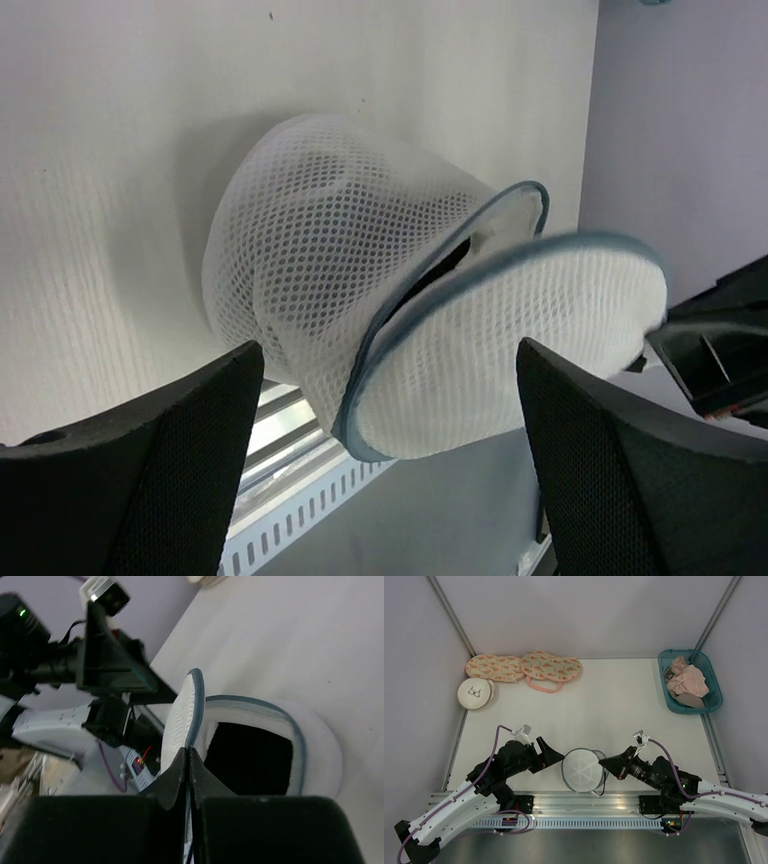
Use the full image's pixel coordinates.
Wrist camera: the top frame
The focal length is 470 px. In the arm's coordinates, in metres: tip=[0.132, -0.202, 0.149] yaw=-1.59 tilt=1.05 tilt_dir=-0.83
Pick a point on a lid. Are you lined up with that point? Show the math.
Lid: pixel (387, 360)
Where the gripper would land if it went straight down: (164, 286)
Offset right in the picture ≈ 0.022 m
Offset up in the picture ≈ -0.016 m
Picture right, in the arm's axes = (cos(yaw), sin(yaw)) = (cos(-1.59), sin(-1.59)) = (-0.019, -1.000)
Picture up, in the arm's axes = (-sin(yaw), cos(yaw)) = (1.000, -0.019)
Move = offset right · picture right + offset up · picture up = 0.022 · (-0.019, -1.000) + (-0.016) · (1.000, -0.019) = (-0.016, -0.022) m
New position = tip + move = (0.132, -0.202) + (-0.016, -0.022) = (0.116, -0.224) m
Distance to move = √((-0.016)² + (-0.022)²) = 0.027 m
Lined up (within 0.02 m)? 0.027 ≥ 0.02, so no
